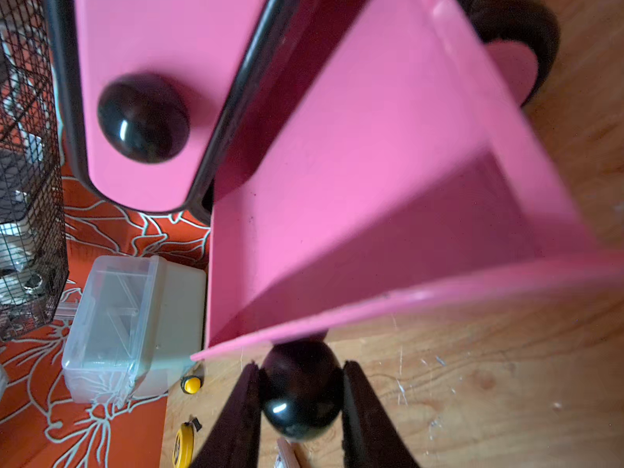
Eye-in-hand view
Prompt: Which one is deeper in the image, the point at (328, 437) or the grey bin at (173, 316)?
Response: grey bin at (173, 316)

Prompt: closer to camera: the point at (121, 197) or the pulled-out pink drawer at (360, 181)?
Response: pulled-out pink drawer at (360, 181)

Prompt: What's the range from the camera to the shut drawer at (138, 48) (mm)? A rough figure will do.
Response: 86

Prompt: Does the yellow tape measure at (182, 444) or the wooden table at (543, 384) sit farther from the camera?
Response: yellow tape measure

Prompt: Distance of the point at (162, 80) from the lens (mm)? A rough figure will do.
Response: 95

